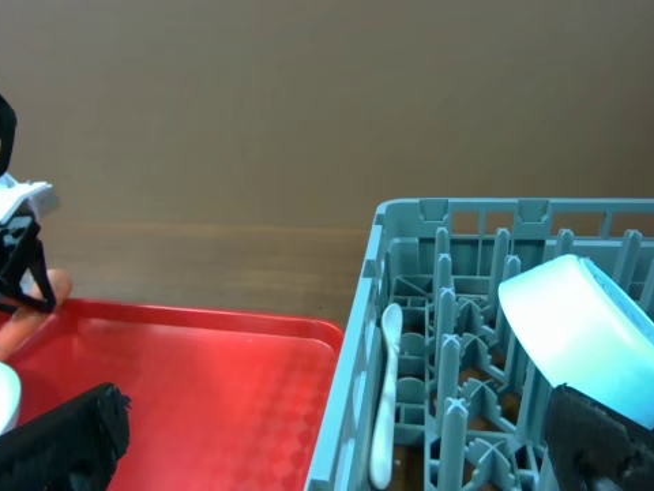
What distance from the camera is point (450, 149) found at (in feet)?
1.91

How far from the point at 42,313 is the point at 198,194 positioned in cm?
30.5

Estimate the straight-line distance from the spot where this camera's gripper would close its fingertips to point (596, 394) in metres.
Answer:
0.20

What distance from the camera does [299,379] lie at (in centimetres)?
37.5

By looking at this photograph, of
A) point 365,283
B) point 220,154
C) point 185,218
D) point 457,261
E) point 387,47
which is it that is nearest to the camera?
point 365,283

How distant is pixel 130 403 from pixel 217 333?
10.4 centimetres

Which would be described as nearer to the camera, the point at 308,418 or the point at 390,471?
the point at 390,471

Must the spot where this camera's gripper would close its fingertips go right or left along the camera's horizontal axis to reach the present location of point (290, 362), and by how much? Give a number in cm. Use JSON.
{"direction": "left", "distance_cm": 3.4}

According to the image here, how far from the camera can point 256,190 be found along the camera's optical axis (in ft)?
2.20

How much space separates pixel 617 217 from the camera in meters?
0.43

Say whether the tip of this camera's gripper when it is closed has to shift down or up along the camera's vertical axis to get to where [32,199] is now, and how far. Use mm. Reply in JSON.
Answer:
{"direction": "up", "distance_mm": 78}

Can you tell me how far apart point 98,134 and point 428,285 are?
560mm

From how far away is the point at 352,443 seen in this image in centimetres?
22.5

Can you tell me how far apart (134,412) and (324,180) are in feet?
1.29

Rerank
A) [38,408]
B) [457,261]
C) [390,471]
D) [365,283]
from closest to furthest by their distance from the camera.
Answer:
[390,471] < [365,283] < [38,408] < [457,261]

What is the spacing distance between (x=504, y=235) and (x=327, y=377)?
0.683 ft

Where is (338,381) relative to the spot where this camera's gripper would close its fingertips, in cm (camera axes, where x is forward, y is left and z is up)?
(13.5, -0.5, -3.6)

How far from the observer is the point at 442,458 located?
0.786 feet

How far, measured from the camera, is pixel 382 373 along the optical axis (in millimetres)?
326

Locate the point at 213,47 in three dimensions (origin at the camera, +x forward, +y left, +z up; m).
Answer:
(0.594, 0.153, 0.267)

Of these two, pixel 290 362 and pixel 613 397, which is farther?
pixel 290 362

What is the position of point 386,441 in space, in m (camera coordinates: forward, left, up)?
(0.276, -0.037, -0.122)

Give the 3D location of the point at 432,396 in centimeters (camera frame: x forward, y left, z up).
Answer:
(32.4, -7.8, -11.1)

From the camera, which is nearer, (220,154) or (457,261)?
(457,261)

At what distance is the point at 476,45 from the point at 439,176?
167mm

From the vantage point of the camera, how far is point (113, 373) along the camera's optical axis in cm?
39.9

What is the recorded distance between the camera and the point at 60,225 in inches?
30.07
